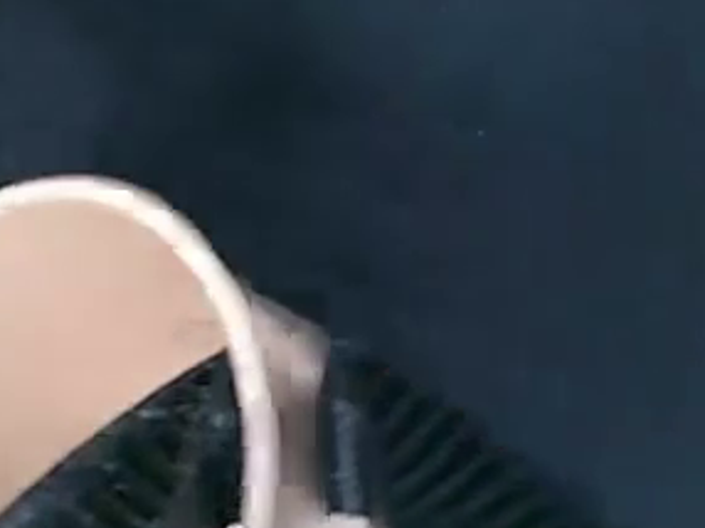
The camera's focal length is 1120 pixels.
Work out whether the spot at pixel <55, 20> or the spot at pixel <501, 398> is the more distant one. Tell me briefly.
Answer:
The spot at pixel <501, 398> lies farther out.
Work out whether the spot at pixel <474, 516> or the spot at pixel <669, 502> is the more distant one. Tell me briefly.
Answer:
The spot at pixel <669, 502> lies farther out.
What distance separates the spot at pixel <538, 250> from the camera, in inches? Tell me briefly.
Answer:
Around 8.3 inches.
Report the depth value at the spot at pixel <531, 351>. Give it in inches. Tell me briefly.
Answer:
I'd estimate 8.5 inches.
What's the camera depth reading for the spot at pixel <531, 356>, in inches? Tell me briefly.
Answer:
Looks like 8.5 inches.
